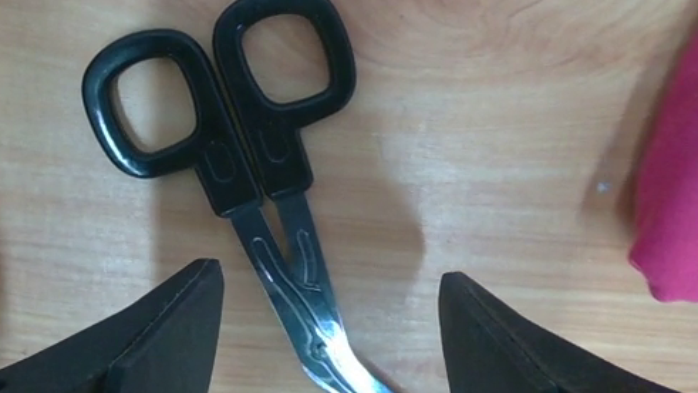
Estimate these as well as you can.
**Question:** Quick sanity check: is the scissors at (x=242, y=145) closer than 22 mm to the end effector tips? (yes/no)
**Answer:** no

